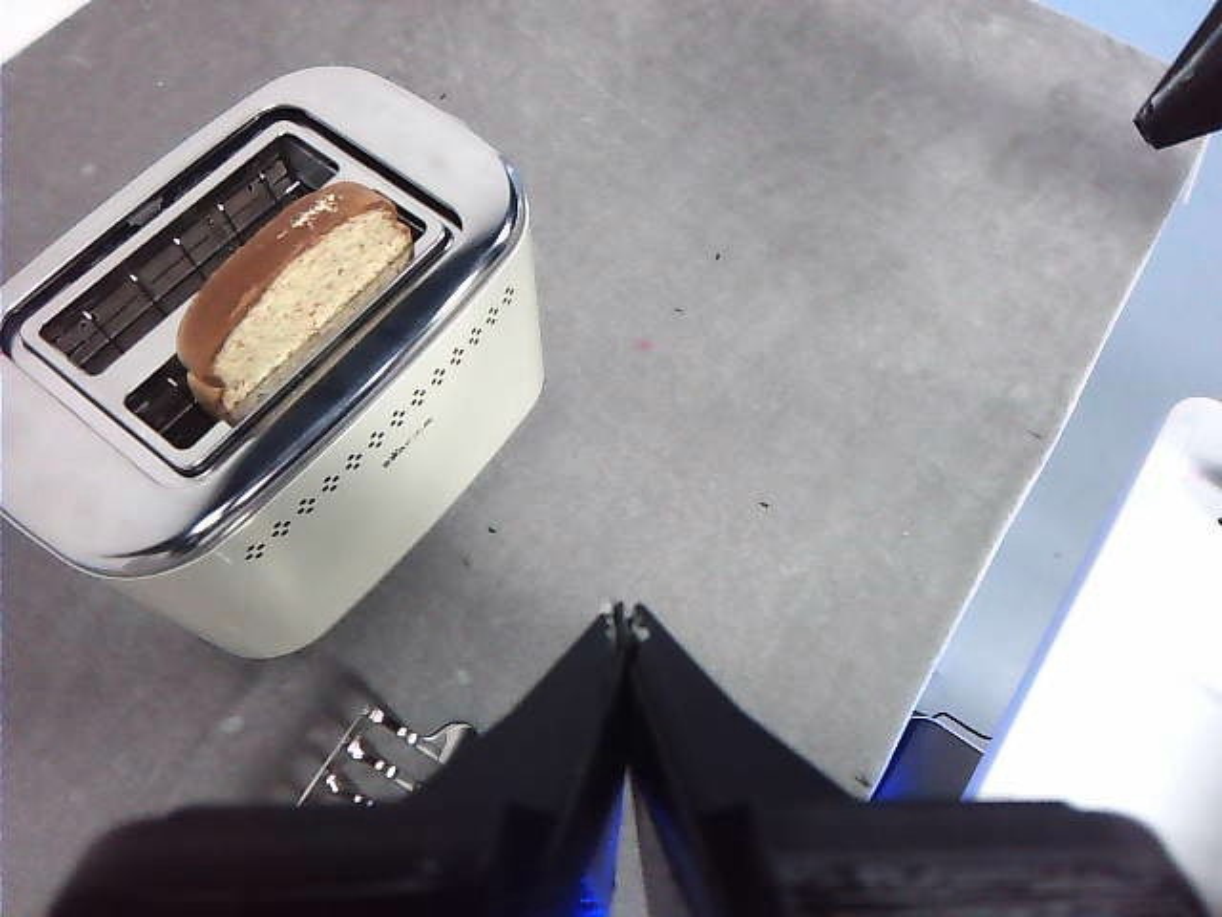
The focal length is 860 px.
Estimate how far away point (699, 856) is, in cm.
7.2
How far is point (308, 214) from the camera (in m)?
0.310
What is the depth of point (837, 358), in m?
0.575
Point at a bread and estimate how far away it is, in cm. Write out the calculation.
Pixel: (325, 256)
Endpoints: (189, 383), (384, 197)
Size in the image = sqrt((384 - 189)**2 + (383 - 197)**2) = 269 px
Real size ~ 10.0 cm
Distance from the camera = focal length * real size / size in the image = 860 * 10.0 / 269 = 32.0 cm
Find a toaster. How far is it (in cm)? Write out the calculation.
Pixel: (249, 530)
Endpoints: (64, 560), (482, 141)
Size in the image = sqrt((482 - 64)**2 + (560 - 141)**2) = 592 px
Real size ~ 25.1 cm
Distance from the camera = focal length * real size / size in the image = 860 * 25.1 / 592 = 36.5 cm
